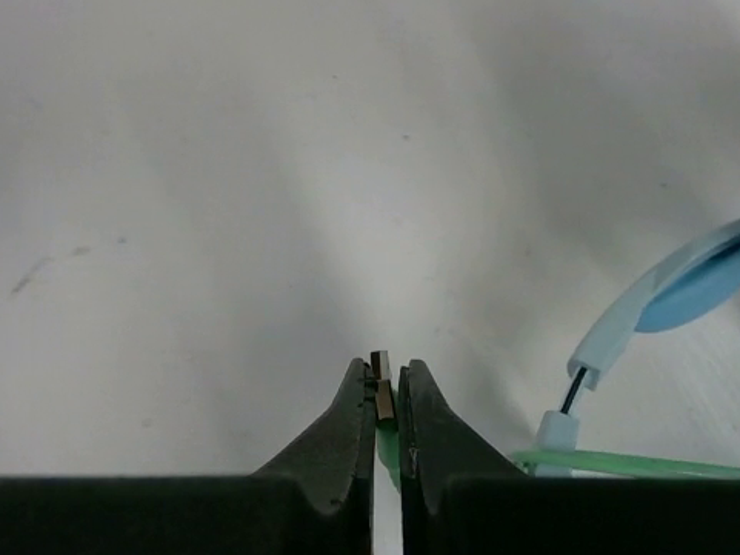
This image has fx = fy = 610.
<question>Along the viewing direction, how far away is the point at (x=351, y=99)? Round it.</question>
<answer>12 in</answer>
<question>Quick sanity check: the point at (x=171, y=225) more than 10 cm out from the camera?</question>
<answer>yes</answer>
